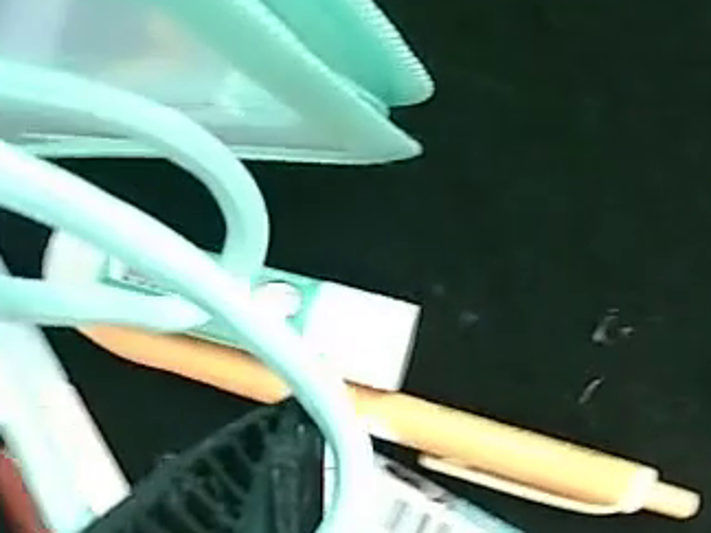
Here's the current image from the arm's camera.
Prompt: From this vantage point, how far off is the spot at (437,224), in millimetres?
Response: 239 mm.

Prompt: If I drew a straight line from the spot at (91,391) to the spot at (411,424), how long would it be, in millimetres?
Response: 85 mm.

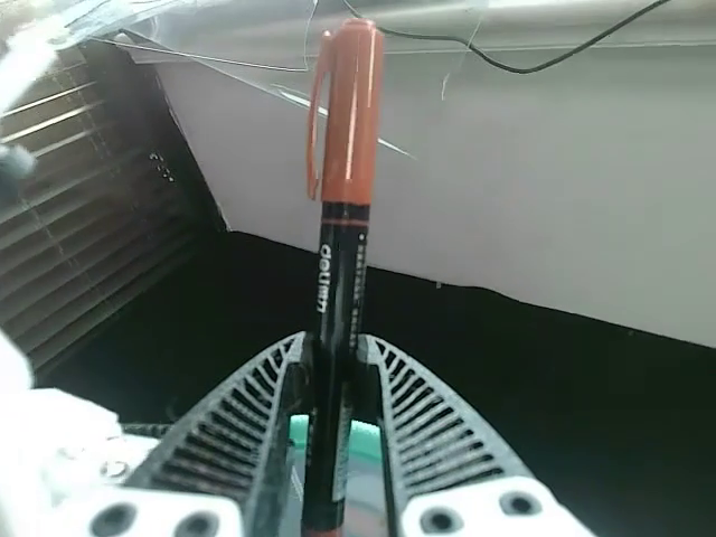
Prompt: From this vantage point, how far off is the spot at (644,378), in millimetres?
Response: 382 mm.

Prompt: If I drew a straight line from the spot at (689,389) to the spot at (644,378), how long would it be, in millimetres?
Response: 29 mm.

